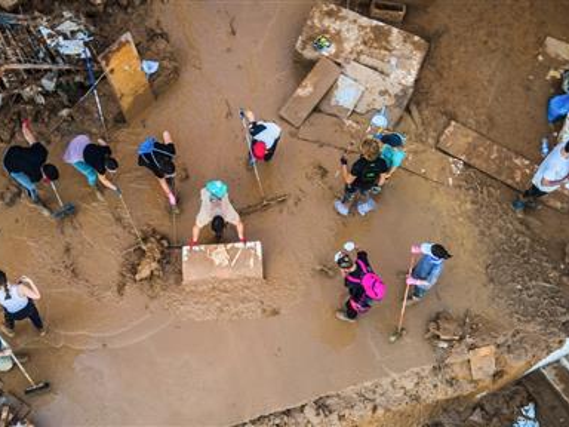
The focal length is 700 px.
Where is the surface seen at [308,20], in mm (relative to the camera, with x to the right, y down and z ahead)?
(335, -2719, 9944)

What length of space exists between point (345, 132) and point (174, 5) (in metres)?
3.12

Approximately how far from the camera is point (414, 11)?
10.5m

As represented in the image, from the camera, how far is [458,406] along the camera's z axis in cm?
903

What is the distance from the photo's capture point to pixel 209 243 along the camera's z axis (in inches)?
343

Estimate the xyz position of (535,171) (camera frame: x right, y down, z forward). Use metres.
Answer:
(3.27, -0.55, 9.56)

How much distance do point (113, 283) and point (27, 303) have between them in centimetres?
125

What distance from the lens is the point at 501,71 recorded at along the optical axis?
10.2 metres

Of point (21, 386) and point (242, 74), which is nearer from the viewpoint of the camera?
point (21, 386)

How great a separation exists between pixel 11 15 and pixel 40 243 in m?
2.97

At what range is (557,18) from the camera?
34.9 feet

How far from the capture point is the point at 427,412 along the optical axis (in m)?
8.83

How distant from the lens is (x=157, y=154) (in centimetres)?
819

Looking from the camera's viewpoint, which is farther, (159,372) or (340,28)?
(340,28)

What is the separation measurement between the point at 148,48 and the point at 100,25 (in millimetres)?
743

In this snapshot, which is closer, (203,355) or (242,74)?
(203,355)

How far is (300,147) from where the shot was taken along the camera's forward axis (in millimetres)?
9451

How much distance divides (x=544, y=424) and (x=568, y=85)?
4.54 metres

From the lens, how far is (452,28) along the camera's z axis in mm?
10396

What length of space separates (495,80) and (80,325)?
6547mm

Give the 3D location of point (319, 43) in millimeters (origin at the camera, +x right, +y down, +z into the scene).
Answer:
(468, -2321, 9690)
